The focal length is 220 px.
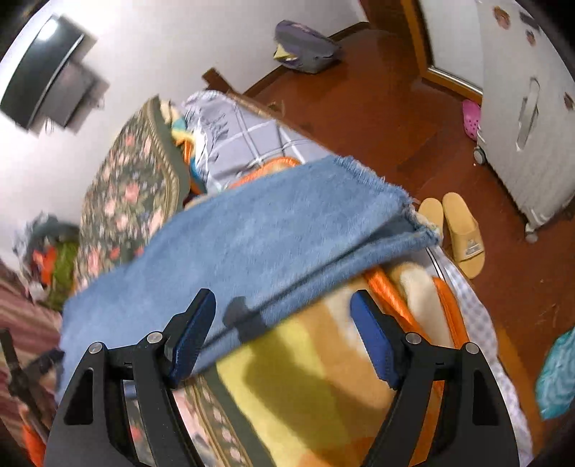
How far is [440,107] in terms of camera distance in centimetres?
63.8

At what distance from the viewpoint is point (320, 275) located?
116 mm

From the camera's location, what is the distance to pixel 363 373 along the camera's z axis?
3.56 inches

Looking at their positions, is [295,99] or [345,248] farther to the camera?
[295,99]

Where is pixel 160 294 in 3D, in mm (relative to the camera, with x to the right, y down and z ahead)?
(-112, 52, 180)

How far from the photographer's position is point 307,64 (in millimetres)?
1049

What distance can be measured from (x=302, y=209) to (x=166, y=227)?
155mm

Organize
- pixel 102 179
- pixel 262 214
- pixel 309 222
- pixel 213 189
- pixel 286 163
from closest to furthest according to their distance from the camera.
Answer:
pixel 309 222 → pixel 262 214 → pixel 286 163 → pixel 213 189 → pixel 102 179

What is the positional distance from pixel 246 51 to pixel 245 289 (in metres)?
1.614

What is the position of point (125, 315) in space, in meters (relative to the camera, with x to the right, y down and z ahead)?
(-0.174, 0.085, 0.193)

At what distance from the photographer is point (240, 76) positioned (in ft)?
3.994

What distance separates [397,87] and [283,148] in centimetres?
99.1

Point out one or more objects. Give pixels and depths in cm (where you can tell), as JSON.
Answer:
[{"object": "bed", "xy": [453, 286]}, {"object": "wooden floor", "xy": [377, 108], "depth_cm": 80.2}, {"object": "frayed hems", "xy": [395, 194], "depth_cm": 11.4}]

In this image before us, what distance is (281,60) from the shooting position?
1116 millimetres

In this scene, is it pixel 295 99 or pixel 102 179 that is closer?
pixel 102 179

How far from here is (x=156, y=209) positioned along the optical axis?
1.084ft

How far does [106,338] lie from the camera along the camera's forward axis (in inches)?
6.87

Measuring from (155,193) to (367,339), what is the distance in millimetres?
417
